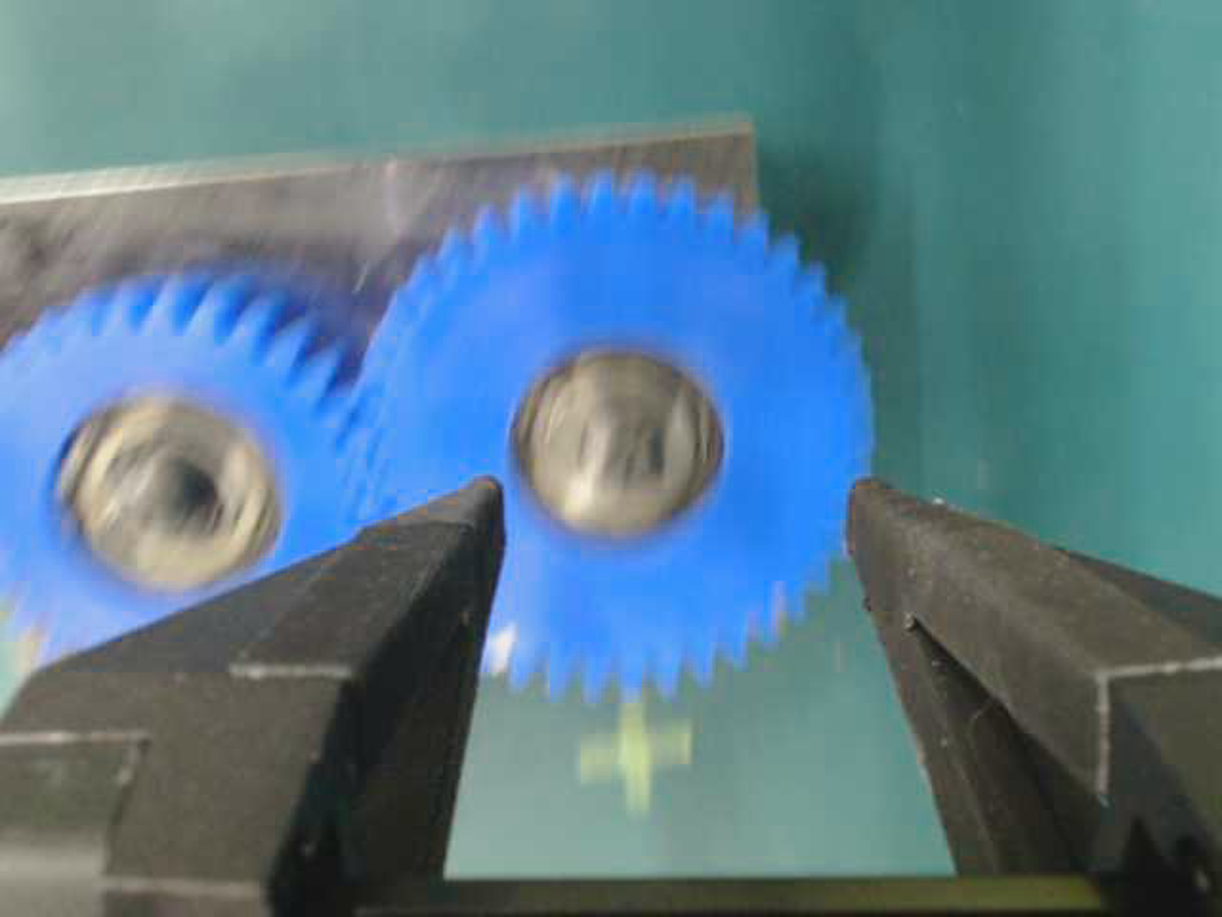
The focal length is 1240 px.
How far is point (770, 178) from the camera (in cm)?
24.9
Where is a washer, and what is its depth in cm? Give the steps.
Pixel: (615, 440)
Endpoints: (512, 444), (722, 444)
Span in pixels = 722 - 512 = 210 px
Actual span ≈ 3.2 cm
Distance = focal length × actual span / span in pixels = 1240 × 3.2 / 210 = 18.9 cm
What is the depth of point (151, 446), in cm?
18.4
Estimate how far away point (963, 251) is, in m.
0.259
